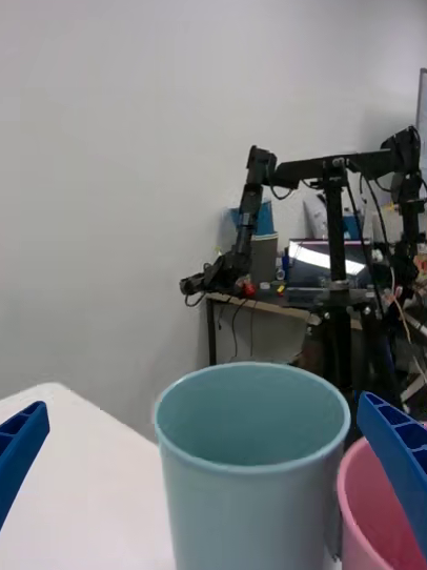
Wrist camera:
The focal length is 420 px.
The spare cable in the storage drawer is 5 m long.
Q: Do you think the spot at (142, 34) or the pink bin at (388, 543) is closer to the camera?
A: The pink bin at (388, 543)
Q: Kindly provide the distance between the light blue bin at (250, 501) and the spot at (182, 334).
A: 1.65m
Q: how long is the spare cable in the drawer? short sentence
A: The spare cable is 5 m long.
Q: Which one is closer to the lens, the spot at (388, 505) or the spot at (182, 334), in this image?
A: The spot at (388, 505)
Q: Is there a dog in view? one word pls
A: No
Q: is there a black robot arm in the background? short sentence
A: Yes, there's a black robot arm in the background.
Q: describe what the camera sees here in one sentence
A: A light teal cup-like container and a pink one sit between blue gripper fingers by a white surface, with a black robot arm and a cluttered desk against a pale wall behind.
